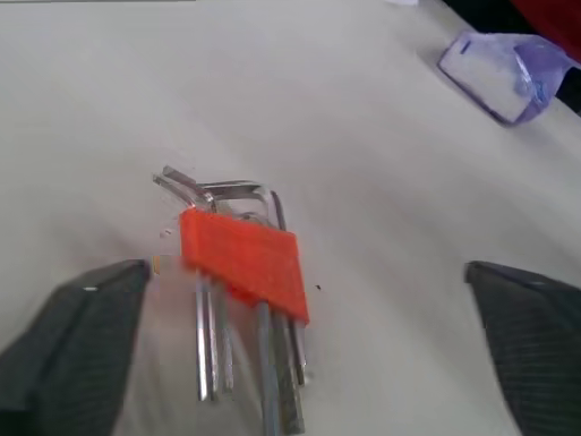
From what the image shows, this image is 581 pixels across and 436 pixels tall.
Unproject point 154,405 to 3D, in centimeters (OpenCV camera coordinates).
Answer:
(-2.8, 3.9, 8.9)

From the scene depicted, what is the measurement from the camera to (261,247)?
0.406ft

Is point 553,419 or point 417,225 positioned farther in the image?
point 417,225

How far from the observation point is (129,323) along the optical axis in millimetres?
87

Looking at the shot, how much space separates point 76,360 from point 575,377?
74mm

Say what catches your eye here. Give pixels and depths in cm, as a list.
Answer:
- holder (242, 258): 11.6 cm

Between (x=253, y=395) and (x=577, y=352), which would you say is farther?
(x=253, y=395)

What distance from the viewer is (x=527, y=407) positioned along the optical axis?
0.251 ft

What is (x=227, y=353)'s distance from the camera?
10.8 centimetres

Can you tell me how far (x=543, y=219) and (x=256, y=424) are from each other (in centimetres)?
23.4

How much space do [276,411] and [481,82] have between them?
334mm

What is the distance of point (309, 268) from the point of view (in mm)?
144

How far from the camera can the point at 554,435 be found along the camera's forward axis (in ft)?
0.229

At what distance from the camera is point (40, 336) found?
62 mm

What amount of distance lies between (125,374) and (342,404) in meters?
0.058

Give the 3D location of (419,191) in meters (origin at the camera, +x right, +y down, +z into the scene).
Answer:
(0.059, -0.012, 0.209)

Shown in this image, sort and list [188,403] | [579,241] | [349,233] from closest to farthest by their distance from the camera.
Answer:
[188,403], [349,233], [579,241]

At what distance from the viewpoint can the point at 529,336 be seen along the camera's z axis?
0.258 ft
